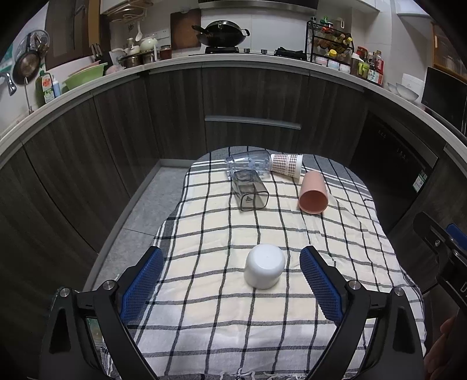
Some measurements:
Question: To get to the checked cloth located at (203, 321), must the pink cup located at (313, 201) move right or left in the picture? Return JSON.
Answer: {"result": "left"}

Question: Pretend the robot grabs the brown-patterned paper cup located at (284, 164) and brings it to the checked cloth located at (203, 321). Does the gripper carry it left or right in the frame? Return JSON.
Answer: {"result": "left"}

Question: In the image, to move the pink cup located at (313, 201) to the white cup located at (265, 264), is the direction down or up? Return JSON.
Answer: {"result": "down"}

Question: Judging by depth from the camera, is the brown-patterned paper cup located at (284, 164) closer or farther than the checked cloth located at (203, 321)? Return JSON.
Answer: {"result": "farther"}

